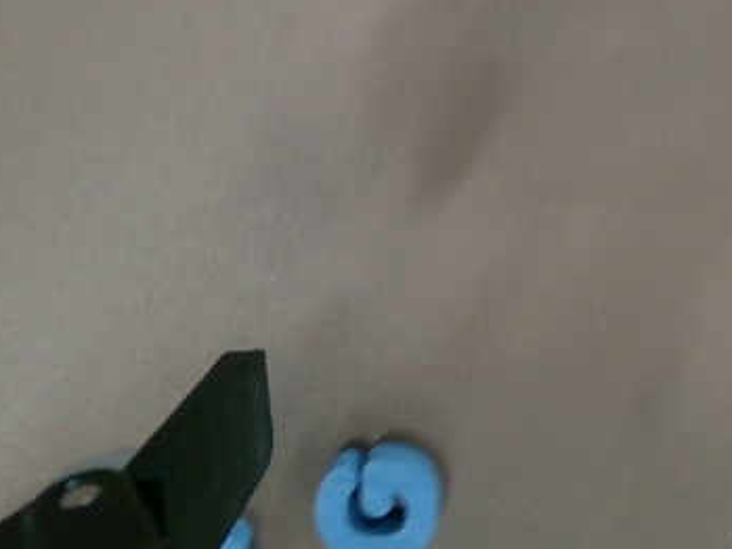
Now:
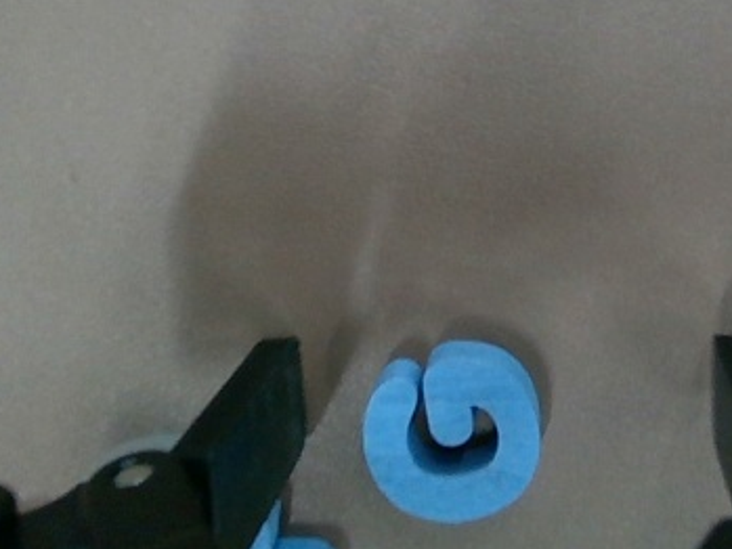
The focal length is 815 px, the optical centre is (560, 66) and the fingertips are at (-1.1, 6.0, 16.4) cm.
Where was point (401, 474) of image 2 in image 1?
[337, 531]
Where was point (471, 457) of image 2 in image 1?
[387, 526]
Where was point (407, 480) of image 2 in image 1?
[341, 535]
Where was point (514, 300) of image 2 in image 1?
[435, 421]
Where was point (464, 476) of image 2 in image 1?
[380, 538]
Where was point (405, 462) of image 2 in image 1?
[341, 523]
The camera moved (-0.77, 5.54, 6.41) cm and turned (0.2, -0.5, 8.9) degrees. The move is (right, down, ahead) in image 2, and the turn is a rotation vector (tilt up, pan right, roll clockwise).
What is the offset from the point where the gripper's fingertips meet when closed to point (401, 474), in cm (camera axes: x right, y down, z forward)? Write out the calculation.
Same point in image 1: (337, 531)
Lens distortion: small
With the camera's turn undone = (337, 531) rotated by (-0.2, 0.5, -8.9) degrees = (419, 562)
Shift in y = 562 - 474 = 88 px
Pixels from centre = 562 - 66 = 496 px
Depth = (focal length × move down - pixels from centre × move ahead) / shift = (815 × 5.54 - 496 × 6.41) / 88 = (4515.1 - 3179.36) / 88 = 1335.74 / 88 = 15.2 cm
Right of the camera = (x - centre x) × depth / focal length = (401 - 560) × 15.2 / 815 = -3.0 cm
Down from the camera = (y - centre y) × depth / focal length = (474 - 66) × 15.2 / 815 = 7.6 cm
Offset = (right, down, depth) - fingertips = (-3.0, 7.6, 15.2) - (-1.1, 6.0, 16.4) = (-1.9, 1.6, -1.2) cm
Is that point where the fingertips would close? maybe
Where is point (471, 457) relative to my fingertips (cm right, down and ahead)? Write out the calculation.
Same point in image 1: (387, 526)
Lens distortion: small
With the camera's turn undone = (387, 526) rotated by (-0.2, 0.5, -8.9) degrees = (467, 550)
Shift in y = 550 - 457 = 93 px
Pixels from centre = 550 - 66 = 484 px
Depth = (focal length × move down - pixels from centre × move ahead) / shift = (815 × 5.54 - 484 × 6.41) / 93 = (4515.1 - 3102.44) / 93 = 1412.66 / 93 = 15.2 cm
Right of the camera = (x - centre x) × depth / focal length = (471 - 560) × 15.2 / 815 = -1.7 cm
Down from the camera = (y - centre y) × depth / focal length = (457 - 66) × 15.2 / 815 = 7.3 cm
Offset = (right, down, depth) - fingertips = (-1.7, 7.3, 15.2) - (-1.1, 6.0, 16.4) = (-0.6, 1.3, -1.2) cm
Is that point where the fingertips would close? maybe
